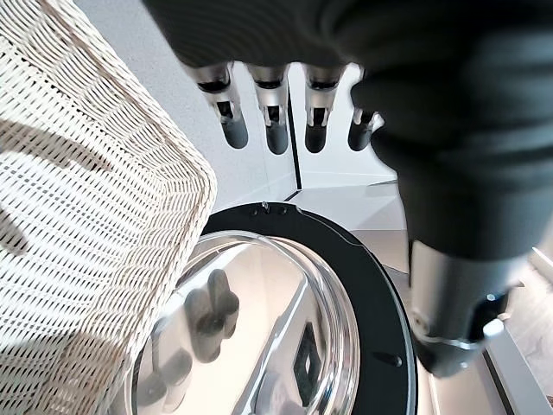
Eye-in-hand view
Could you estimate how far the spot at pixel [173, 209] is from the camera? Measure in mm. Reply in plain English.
The spot at pixel [173, 209] appears at a camera distance of 341 mm.

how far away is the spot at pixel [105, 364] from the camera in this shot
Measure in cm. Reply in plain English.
The camera sees the spot at pixel [105, 364] at a depth of 25.4 cm.

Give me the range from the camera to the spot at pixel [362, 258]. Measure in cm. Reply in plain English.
Measured from the camera, the spot at pixel [362, 258] is 36.6 cm away.

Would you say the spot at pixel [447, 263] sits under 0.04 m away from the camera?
no

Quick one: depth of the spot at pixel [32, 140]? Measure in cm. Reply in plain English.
The depth of the spot at pixel [32, 140] is 23.6 cm.

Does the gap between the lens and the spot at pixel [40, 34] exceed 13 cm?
yes

